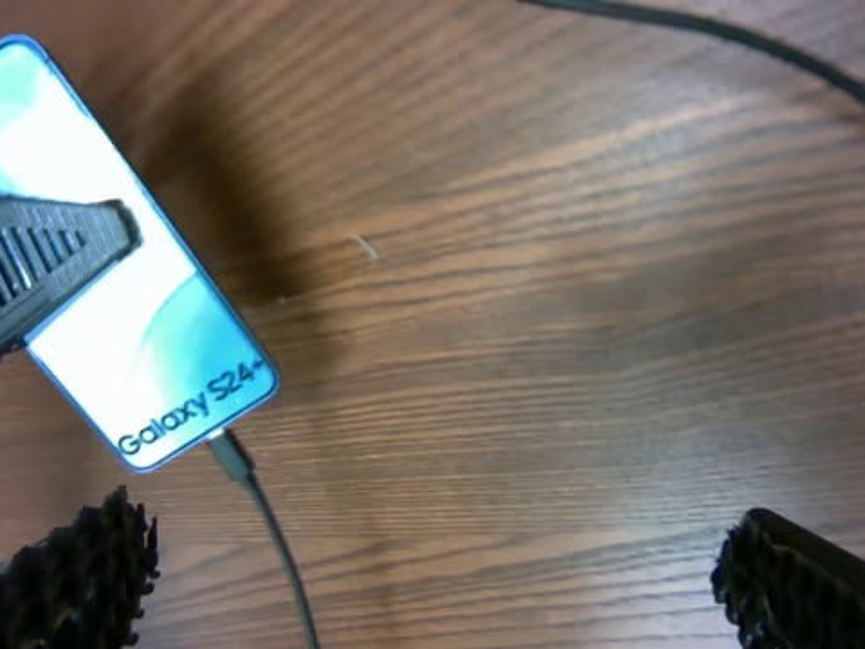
Looking at the image, how far left or right of the fingertips is the phone at (146,350)? Round it.
Answer: left by 0.12 m
Robot, how far forward along the gripper's pointing direction is the phone at (146,350) from your fingertips? Round it.
Answer: approximately 0.13 m
